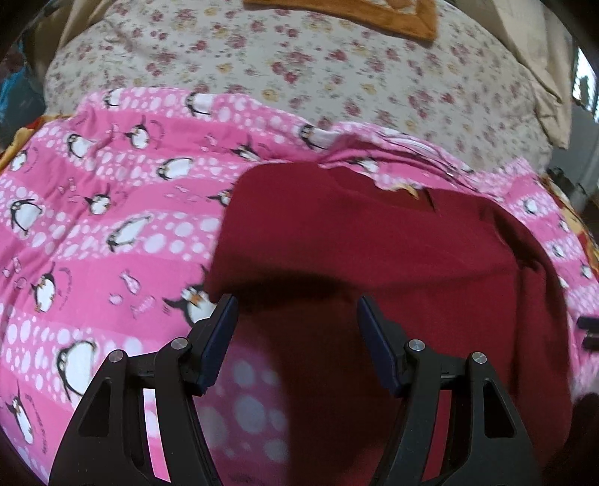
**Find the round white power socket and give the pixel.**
can't see any round white power socket

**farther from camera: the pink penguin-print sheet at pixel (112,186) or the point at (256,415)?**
pink penguin-print sheet at pixel (112,186)

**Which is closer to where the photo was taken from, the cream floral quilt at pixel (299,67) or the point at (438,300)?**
point at (438,300)

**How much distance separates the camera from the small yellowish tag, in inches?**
11.8

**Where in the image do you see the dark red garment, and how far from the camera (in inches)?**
(374,243), 7.0 in

